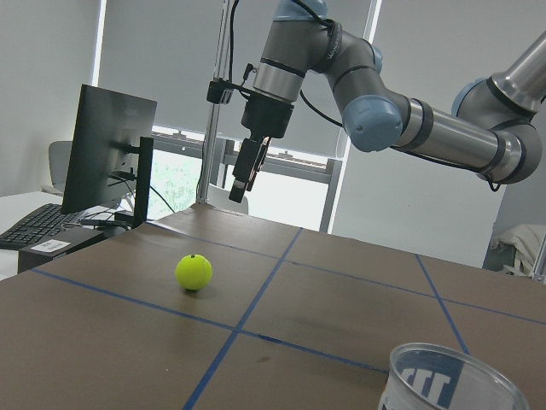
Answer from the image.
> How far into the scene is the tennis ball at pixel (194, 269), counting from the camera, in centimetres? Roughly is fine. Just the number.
74
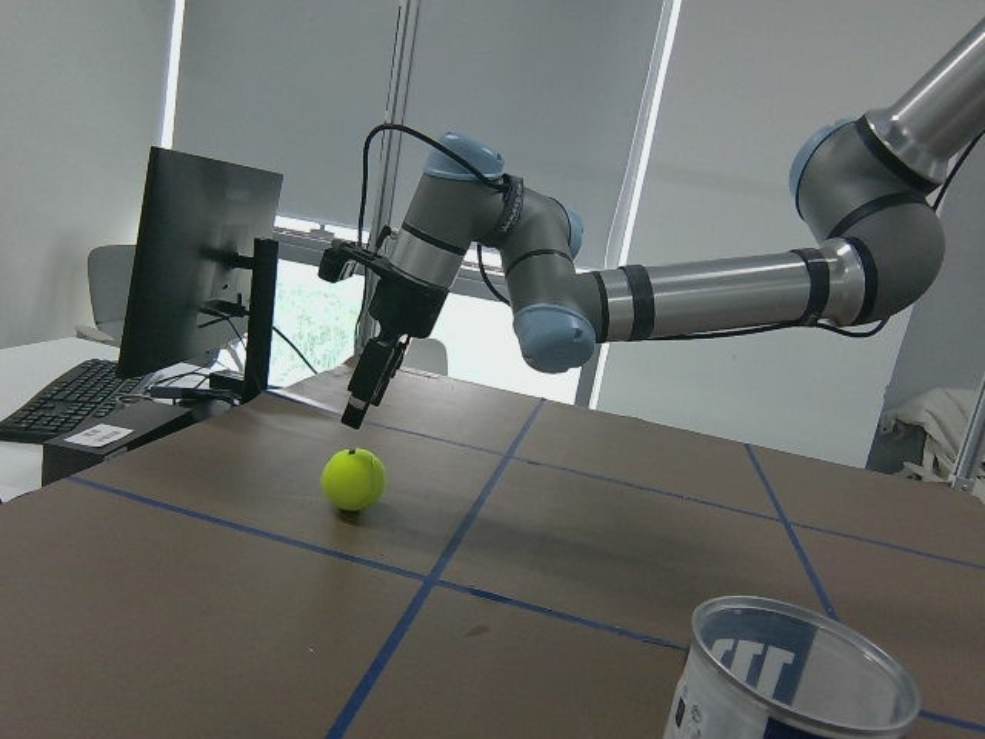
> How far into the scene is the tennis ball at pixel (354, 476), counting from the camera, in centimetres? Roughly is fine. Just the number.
75
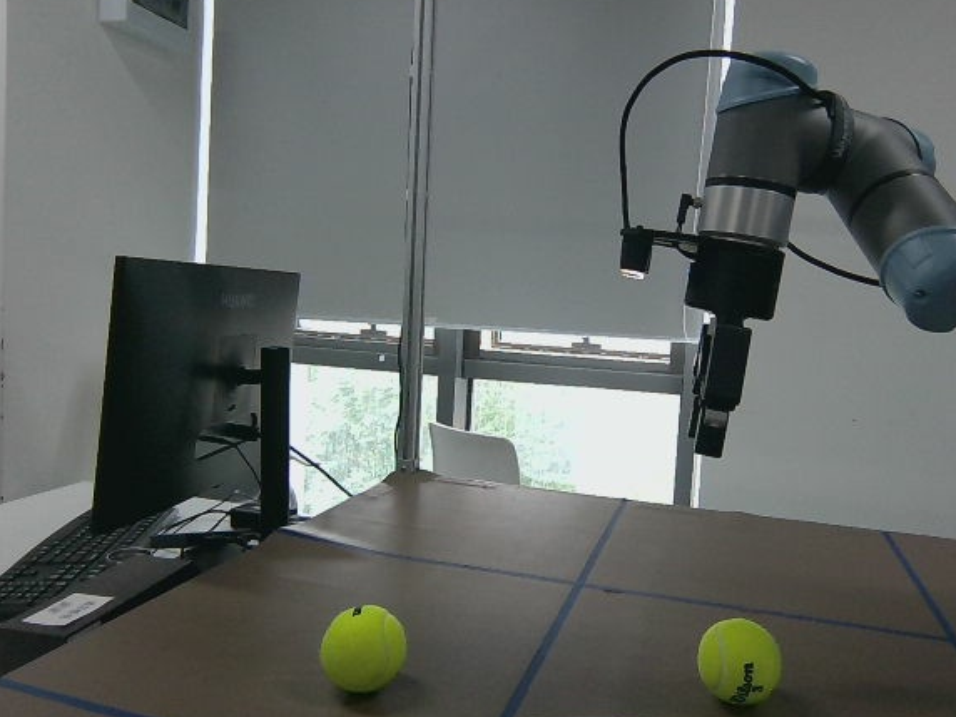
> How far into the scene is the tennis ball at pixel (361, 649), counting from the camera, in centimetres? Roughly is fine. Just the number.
62
